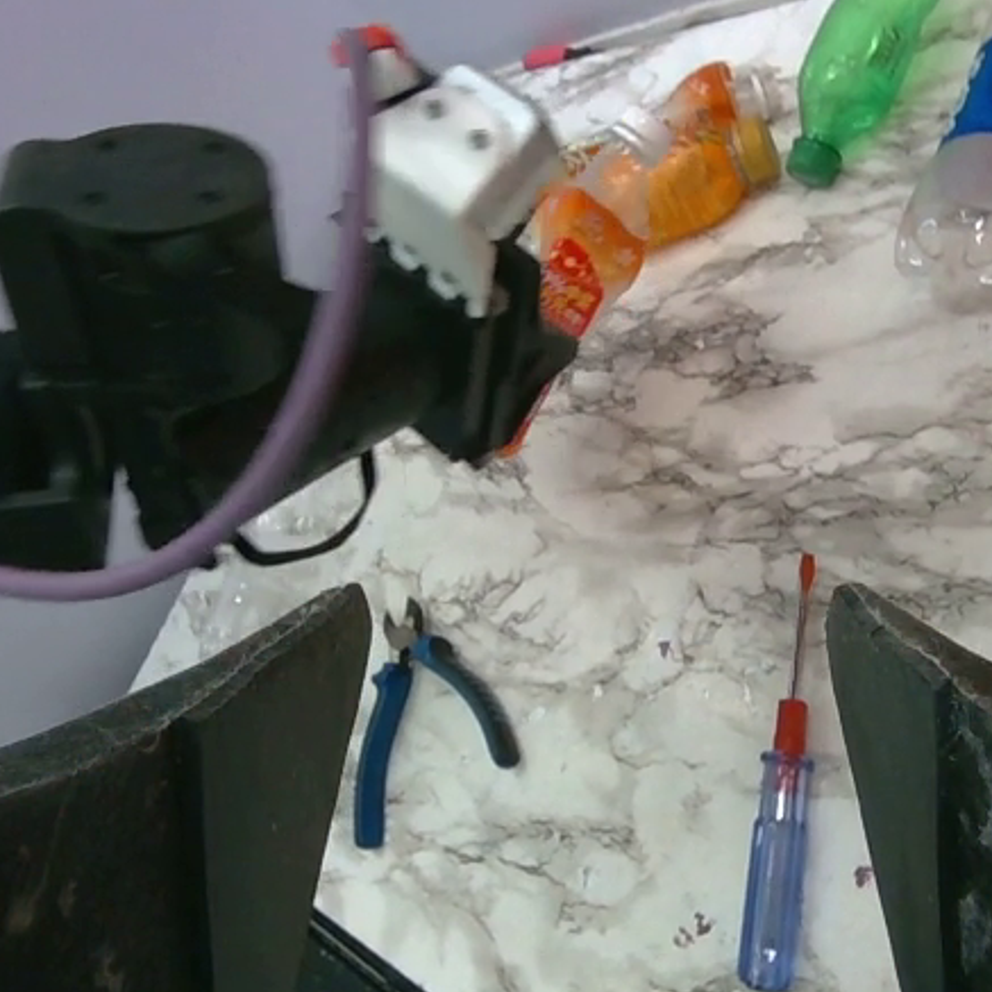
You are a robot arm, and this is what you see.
How far should the end effector advance along its axis to be level with the orange bottle at (589, 221) in centimetres?
30.2
which way to nudge the arm for the orange bottle at (589, 221), left or right
left
Is the screwdriver left or right of the robot hand?
right
What's the depth of the screwdriver in this frame in centimetres?
38.2
